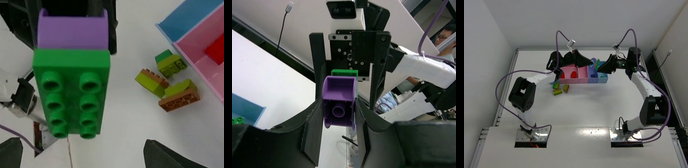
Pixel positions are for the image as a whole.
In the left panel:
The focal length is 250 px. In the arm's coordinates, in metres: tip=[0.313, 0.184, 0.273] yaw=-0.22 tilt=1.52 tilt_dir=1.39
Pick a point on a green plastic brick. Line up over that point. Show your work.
Green plastic brick: at (72, 92)
Where the gripper would land: (81, 146)
Gap right in the image ≈ 0.031 m (as if seen from straight overhead; perspective puts the point's pixel left of the landing spot)
Gap up in the image ≈ -0.001 m
Image right, in the arm's axes = (cos(yaw), sin(yaw)) = (cos(-0.22), sin(-0.22)) = (0.976, -0.218)
Image up, in the arm's axes = (-sin(yaw), cos(yaw)) = (0.218, 0.976)
Move = gap right × image right + gap up × image up = 0.031 × (0.976, -0.218) + (-0.001) × (0.218, 0.976) = (0.030, -0.008) m
New position = tip + move = (0.313, 0.184) + (0.030, -0.008) = (0.343, 0.176) m
Distance to move = √(0.030² + (-0.008)²) = 0.031 m
Lined up already (within 0.02 m)? 0.031 ≥ 0.02, so no
